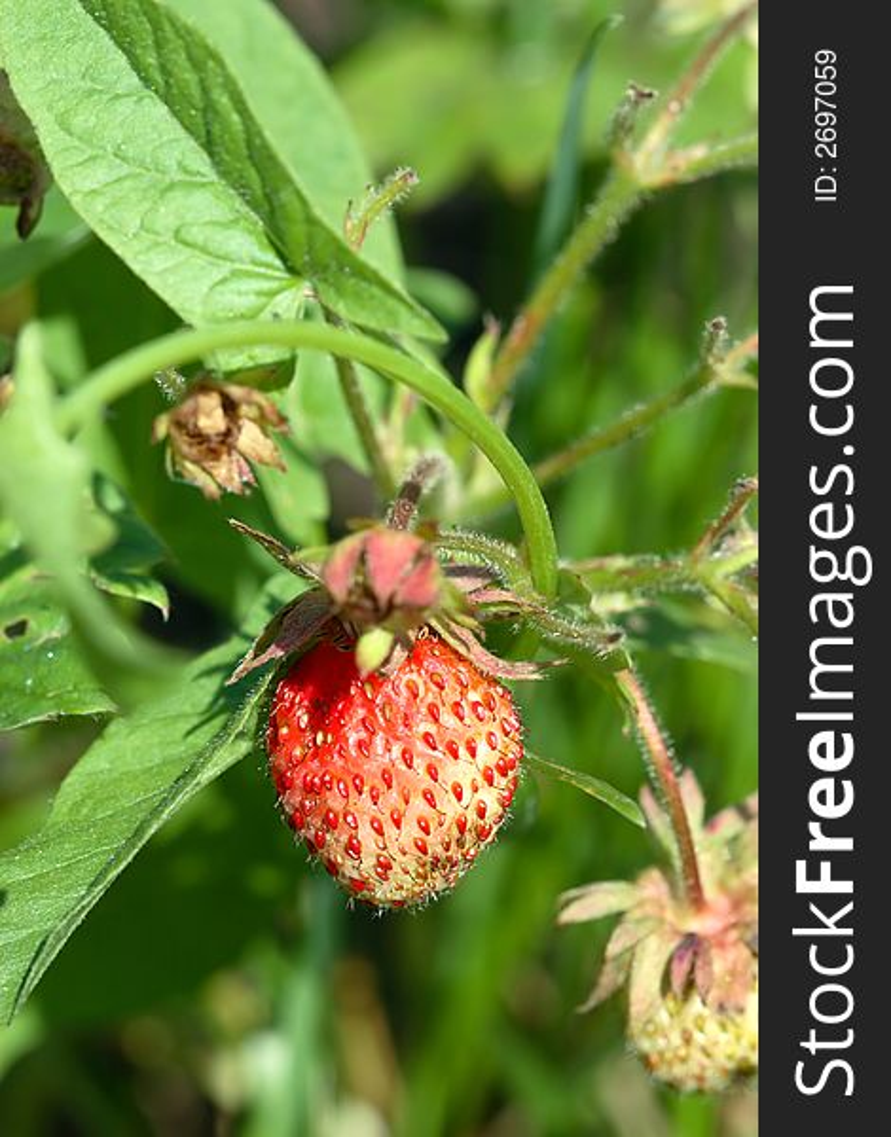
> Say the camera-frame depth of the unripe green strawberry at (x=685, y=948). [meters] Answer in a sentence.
Along the camera's viewing axis, the unripe green strawberry at (x=685, y=948) is 0.192 meters out.
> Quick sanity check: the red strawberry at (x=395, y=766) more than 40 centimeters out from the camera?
No
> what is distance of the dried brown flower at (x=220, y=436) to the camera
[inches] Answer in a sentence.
The dried brown flower at (x=220, y=436) sits 6.7 inches from the camera.
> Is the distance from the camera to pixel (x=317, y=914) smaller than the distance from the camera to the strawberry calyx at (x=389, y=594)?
No
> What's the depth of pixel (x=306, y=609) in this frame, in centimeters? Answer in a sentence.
The z-distance from the camera to pixel (x=306, y=609) is 17.1 centimeters.
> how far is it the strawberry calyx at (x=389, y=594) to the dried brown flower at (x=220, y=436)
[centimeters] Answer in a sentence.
A string stretched from the strawberry calyx at (x=389, y=594) to the dried brown flower at (x=220, y=436) would measure 1.8 centimeters.
